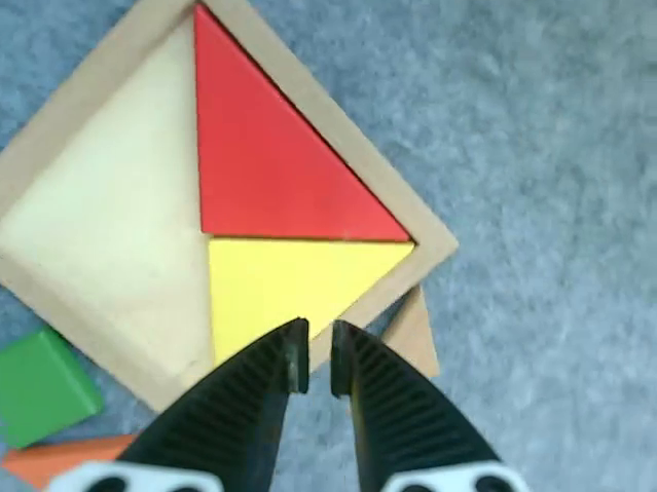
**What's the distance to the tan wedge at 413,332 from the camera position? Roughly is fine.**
0.16 m

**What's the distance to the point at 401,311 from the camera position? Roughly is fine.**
0.16 m

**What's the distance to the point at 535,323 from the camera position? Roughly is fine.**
0.17 m

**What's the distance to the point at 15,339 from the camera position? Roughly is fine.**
0.17 m

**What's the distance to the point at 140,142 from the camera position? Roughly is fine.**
0.15 m

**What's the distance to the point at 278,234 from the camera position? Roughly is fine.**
0.15 m

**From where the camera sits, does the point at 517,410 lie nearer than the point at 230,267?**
No

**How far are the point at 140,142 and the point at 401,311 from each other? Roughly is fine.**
0.10 m

